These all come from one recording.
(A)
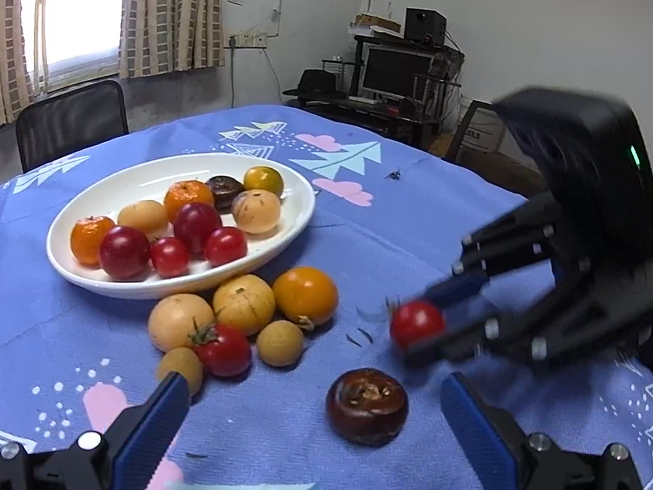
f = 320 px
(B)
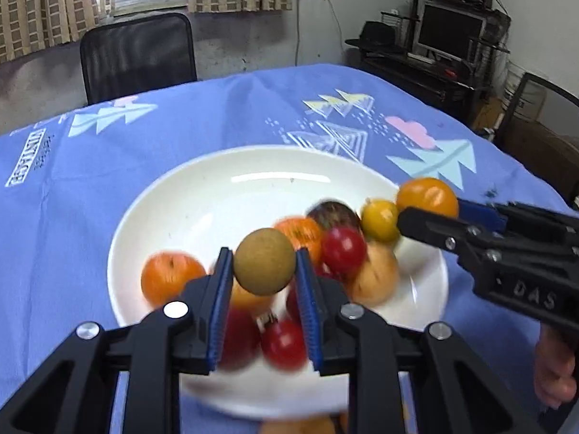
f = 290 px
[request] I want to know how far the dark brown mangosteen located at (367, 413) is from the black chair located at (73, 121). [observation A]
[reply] 123.6cm
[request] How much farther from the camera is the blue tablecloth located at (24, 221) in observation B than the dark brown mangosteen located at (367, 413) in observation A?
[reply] 10.7cm
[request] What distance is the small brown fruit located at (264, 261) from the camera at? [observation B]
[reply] 10.9cm
